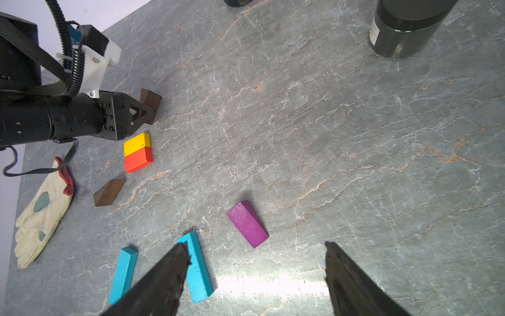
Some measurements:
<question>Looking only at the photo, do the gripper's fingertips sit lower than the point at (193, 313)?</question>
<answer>no</answer>
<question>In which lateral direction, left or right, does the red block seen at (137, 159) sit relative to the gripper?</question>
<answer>left</answer>
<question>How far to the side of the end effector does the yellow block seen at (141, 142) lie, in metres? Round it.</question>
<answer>left: 0.23</answer>
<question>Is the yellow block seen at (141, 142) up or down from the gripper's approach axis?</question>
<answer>down</answer>
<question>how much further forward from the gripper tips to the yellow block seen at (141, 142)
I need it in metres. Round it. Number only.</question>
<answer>0.27</answer>
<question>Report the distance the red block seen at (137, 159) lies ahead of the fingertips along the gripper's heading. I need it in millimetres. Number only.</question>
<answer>245</answer>
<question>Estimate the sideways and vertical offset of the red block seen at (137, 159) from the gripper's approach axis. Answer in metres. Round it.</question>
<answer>left: 0.23, down: 0.08</answer>
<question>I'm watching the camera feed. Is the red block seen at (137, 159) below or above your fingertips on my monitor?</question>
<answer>above</answer>
